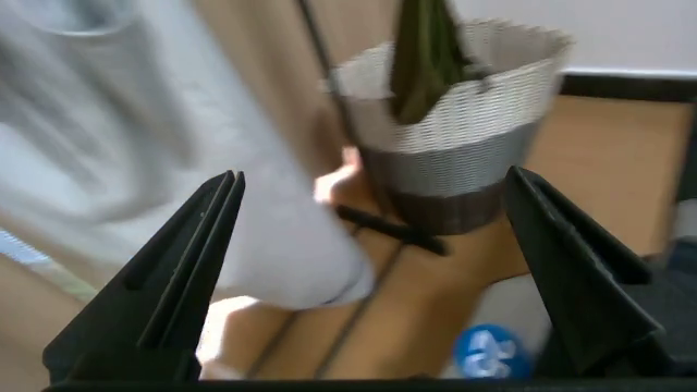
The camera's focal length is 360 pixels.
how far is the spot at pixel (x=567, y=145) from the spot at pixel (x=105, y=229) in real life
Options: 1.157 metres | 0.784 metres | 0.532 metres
1.157 metres

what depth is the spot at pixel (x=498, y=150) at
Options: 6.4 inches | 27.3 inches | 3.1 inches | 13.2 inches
27.3 inches

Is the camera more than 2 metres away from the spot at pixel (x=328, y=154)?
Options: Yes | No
No

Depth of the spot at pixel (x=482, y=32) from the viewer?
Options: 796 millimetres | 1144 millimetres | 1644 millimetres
796 millimetres

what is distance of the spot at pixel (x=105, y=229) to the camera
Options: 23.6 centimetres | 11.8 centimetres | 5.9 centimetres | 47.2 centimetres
47.2 centimetres

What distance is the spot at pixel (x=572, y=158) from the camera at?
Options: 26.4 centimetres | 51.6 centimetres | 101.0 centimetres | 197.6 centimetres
101.0 centimetres

